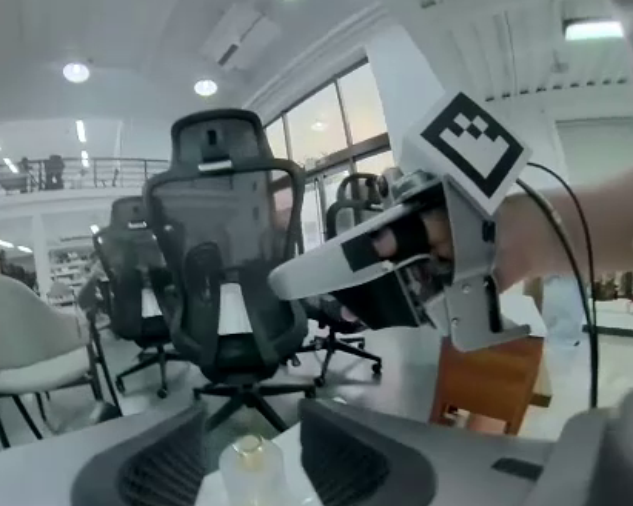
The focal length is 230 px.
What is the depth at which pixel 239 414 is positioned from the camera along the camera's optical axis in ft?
2.808

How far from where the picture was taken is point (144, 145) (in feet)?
14.200

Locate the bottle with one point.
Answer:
[251, 480]

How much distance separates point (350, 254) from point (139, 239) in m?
1.242

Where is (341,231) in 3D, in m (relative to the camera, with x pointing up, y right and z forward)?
(0.104, 0.119, 1.158)

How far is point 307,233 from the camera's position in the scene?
5.372 m

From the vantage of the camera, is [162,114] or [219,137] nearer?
[219,137]

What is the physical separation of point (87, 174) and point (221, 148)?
545.7 centimetres

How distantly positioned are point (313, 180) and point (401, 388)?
460.2 centimetres

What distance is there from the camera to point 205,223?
663mm

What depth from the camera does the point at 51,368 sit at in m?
0.385

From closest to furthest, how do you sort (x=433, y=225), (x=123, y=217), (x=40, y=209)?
(x=433, y=225) → (x=123, y=217) → (x=40, y=209)

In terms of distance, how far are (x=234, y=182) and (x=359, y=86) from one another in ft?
15.636

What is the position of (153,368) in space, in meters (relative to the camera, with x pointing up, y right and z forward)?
(-0.821, -1.142, 1.255)

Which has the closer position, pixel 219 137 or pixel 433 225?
pixel 433 225

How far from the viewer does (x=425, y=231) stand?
155 mm

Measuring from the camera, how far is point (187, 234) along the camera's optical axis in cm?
65.6

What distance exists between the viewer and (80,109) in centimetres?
304.7
